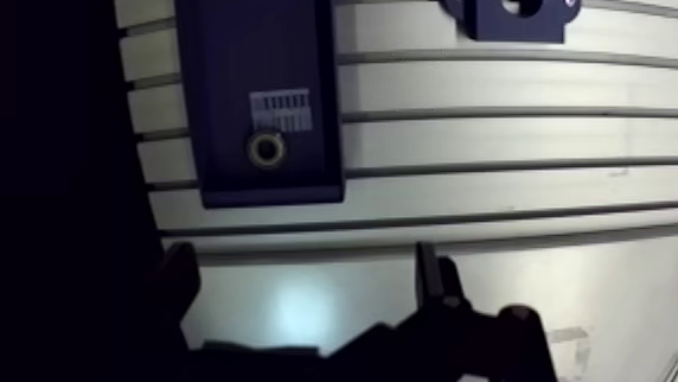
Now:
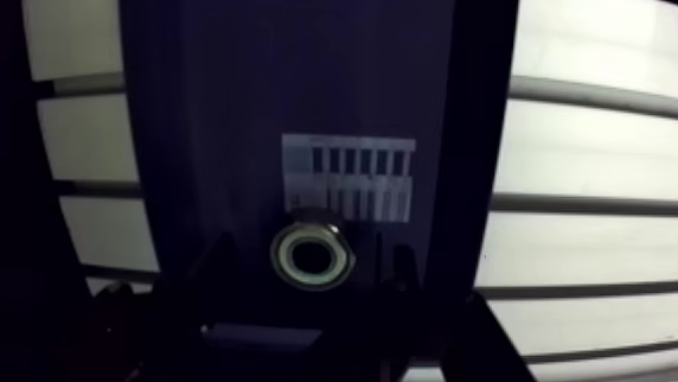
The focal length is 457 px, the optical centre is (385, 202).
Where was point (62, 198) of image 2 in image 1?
[138, 144]
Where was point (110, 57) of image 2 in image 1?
[169, 66]
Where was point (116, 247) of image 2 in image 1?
[168, 168]
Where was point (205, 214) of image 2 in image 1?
[216, 137]
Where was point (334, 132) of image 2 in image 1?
[271, 88]
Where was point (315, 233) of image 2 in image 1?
[267, 136]
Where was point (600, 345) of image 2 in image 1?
[454, 211]
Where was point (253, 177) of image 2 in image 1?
[238, 115]
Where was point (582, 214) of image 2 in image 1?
[408, 120]
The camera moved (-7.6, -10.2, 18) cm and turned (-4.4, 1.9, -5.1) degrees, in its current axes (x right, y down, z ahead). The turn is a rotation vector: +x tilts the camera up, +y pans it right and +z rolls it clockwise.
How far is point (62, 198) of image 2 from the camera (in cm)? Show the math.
In image 1: (138, 144)
Lens distortion: too large to triangulate
Estimated depth ~ 18.4 cm
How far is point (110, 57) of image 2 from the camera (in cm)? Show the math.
In image 1: (169, 66)
Lens distortion: too large to triangulate
Estimated depth ~ 15.5 cm
